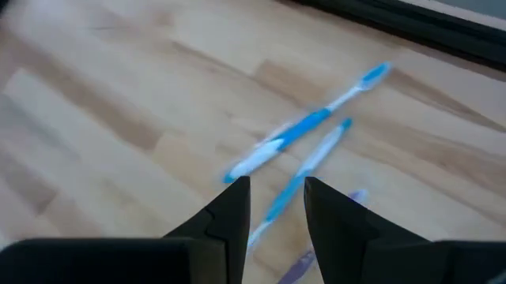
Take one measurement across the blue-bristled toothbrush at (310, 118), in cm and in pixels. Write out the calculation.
True span ≈ 19.0 cm
Endpoints: (223, 180), (389, 63)
Span in pixels = √((389 - 223)² + (180 - 63)²) = 203 px
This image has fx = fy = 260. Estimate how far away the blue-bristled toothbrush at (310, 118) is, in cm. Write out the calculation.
Distance from the camera = focal length · true span / span in pixels = 260 · 19.0 / 203 = 24.3 cm
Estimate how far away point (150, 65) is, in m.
0.308
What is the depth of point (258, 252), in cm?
23.0
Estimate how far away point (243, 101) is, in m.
0.266
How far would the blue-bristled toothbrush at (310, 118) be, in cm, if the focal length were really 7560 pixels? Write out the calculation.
Distance from the camera = focal length · true span / span in pixels = 7560 · 19.0 / 203 = 707.6 cm
